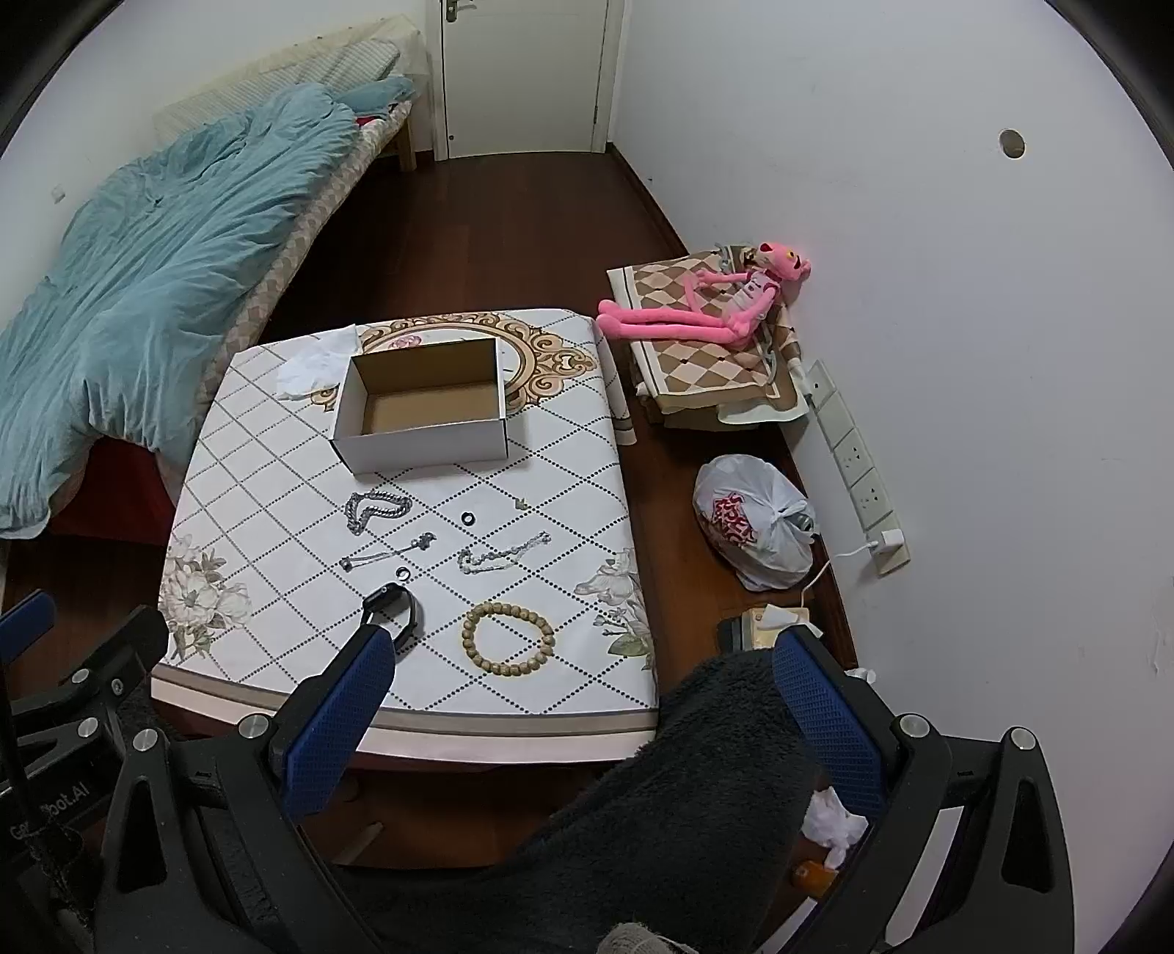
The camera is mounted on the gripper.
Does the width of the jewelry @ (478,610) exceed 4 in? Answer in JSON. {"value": false}
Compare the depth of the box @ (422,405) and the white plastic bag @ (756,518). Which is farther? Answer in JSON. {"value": "white plastic bag"}
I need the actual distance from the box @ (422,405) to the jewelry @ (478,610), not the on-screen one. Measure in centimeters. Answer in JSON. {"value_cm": 25.9}
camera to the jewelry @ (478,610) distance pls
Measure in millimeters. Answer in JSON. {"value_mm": 400}
